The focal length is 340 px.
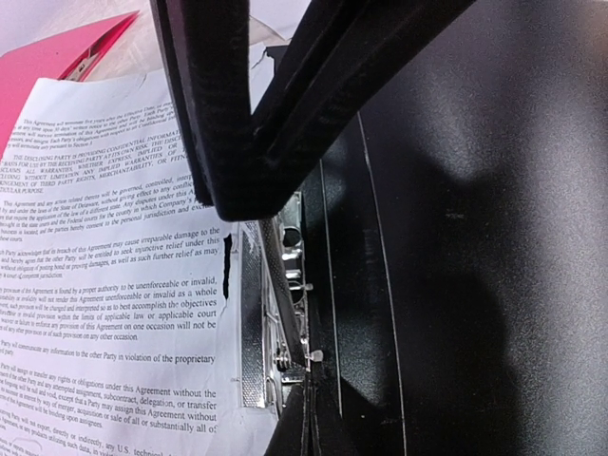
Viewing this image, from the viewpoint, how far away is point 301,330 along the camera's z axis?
11.0 centimetres

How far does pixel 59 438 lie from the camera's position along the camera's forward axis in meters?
0.10

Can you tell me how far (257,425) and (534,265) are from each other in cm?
11.8

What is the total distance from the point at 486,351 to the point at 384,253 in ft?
0.17

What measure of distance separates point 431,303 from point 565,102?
0.472 ft

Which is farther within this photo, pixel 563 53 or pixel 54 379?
pixel 563 53

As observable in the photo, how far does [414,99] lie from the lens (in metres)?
0.15

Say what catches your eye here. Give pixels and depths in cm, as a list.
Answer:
- metal clip (253, 328): 11.3 cm
- printed sheet (114, 266): 13.5 cm

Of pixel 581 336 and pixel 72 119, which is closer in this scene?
pixel 581 336

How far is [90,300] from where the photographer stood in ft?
0.42

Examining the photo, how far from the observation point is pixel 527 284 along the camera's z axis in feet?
0.35

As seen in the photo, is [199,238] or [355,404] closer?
[355,404]

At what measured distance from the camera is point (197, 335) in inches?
4.61

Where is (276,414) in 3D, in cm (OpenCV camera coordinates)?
(-1.3, 6.2, 10.1)

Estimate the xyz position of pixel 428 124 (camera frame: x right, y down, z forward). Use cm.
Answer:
(5.3, -4.9, 14.2)

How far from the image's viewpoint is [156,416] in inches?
4.09

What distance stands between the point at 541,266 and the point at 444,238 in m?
0.04

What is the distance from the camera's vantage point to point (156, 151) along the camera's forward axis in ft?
0.53
